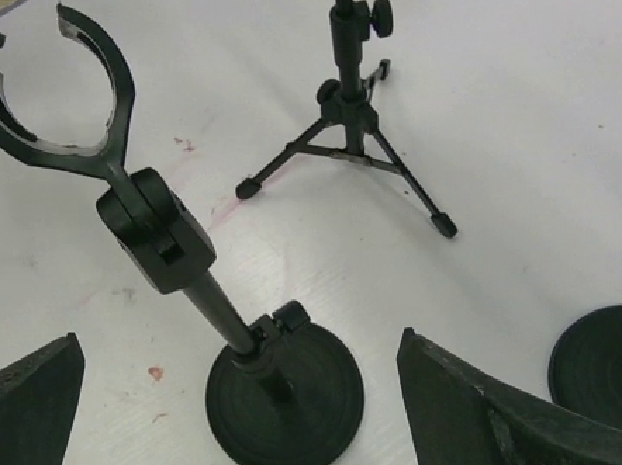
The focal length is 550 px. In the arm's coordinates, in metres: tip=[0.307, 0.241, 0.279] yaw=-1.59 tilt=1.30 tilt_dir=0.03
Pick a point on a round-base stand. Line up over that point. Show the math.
Round-base stand: pixel (282, 440)
Where the gripper would land: (320, 455)
Gap right in the image ~ -0.027 m
Gap up in the image ~ 0.010 m
Image right, in the arm's axes = (cos(yaw), sin(yaw)) = (cos(-1.59), sin(-1.59)) = (-0.019, -1.000)
Image up, in the arm's axes = (-sin(yaw), cos(yaw)) = (1.000, -0.019)
Move = gap right * image right + gap up * image up = -0.027 * (-0.019, -1.000) + 0.010 * (1.000, -0.019) = (0.011, 0.027) m
Target = tip + move = (0.307, 0.241) + (0.011, 0.027) = (0.318, 0.268) m
Distance to move = sqrt(0.011**2 + 0.027**2) = 0.029 m
Already lined up (within 0.02 m)? 0.029 >= 0.02, so no
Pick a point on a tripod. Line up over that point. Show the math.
Tripod: pixel (345, 97)
Where the gripper would land: (320, 455)
Gap right in the image ~ 0.038 m
Gap up in the image ~ 0.232 m
Image right, in the arm's axes = (cos(yaw), sin(yaw)) = (cos(-1.59), sin(-1.59)) = (-0.019, -1.000)
Image up, in the arm's axes = (-sin(yaw), cos(yaw)) = (1.000, -0.019)
Move = gap right * image right + gap up * image up = 0.038 * (-0.019, -1.000) + 0.232 * (1.000, -0.019) = (0.231, -0.042) m
Target = tip + move = (0.307, 0.241) + (0.231, -0.042) = (0.538, 0.199) m
Distance to move = sqrt(0.231**2 + (-0.042)**2) = 0.235 m
Already lined up (within 0.02 m)? 0.235 >= 0.02, so no
